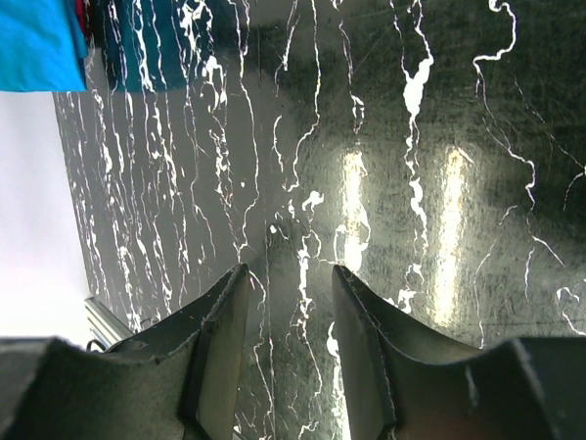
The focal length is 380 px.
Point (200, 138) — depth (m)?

0.358 m.

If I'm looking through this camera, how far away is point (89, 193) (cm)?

65.0 cm.

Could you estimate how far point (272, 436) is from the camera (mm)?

377 mm.

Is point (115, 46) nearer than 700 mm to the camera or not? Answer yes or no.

Yes.

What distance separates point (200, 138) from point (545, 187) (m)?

0.282 m.

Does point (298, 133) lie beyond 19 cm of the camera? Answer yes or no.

Yes.

